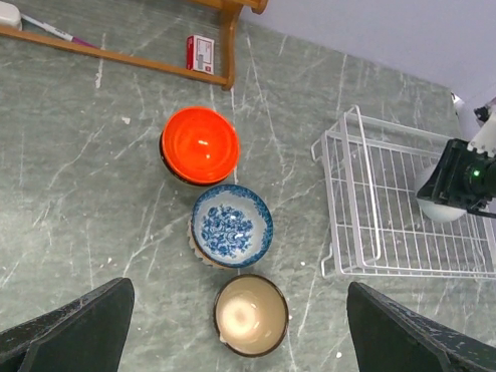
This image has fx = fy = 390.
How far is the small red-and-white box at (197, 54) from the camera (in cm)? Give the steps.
Physical span ~ 4.5 cm
Edges: (187, 54), (213, 55)
Apparent span = sqrt((213 - 187)**2 + (55 - 54)**2) = 26 px
Distance = focal length * physical span / apparent span = 390 * 4.5 / 26 = 67.5 cm
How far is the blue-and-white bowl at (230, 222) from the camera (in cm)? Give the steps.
Physical span ~ 11.8 cm
Edges: (230, 184), (230, 267)
Apparent span = 267 - 184 = 83 px
Distance = focal length * physical span / apparent span = 390 * 11.8 / 83 = 55.4 cm
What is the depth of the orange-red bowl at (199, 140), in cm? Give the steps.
Physical span ~ 11.2 cm
Edges: (164, 128), (236, 164)
Apparent span = sqrt((236 - 164)**2 + (164 - 128)**2) = 80 px
Distance = focal length * physical span / apparent span = 390 * 11.2 / 80 = 54.6 cm
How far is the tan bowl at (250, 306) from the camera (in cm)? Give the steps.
Physical span ~ 11.1 cm
Edges: (251, 275), (251, 356)
Apparent span = 356 - 275 = 81 px
Distance = focal length * physical span / apparent span = 390 * 11.1 / 81 = 53.4 cm
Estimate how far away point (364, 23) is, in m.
0.778
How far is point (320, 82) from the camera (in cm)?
79.9
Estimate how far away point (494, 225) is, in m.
0.891
